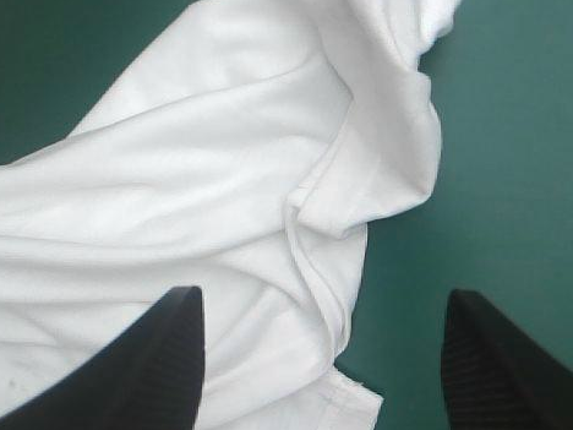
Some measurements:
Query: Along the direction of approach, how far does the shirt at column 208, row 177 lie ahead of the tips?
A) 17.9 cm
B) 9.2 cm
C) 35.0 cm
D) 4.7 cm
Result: A
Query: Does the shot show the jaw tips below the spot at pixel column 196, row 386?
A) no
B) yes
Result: A
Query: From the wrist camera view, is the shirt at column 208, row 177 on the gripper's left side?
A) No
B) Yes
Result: B
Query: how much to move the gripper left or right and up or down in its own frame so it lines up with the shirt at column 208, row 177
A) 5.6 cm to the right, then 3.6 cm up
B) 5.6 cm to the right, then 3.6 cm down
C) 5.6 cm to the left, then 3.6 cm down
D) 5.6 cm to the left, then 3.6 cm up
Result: C
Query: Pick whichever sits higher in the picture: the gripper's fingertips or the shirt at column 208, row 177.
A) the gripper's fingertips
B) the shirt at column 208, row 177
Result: B
